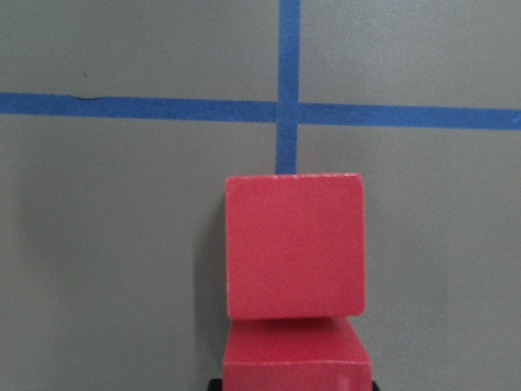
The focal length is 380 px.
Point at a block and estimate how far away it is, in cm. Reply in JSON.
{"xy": [295, 226], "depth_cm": 13.3}
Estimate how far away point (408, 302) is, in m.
0.182
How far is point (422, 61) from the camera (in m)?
0.178
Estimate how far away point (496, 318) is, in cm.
18.2
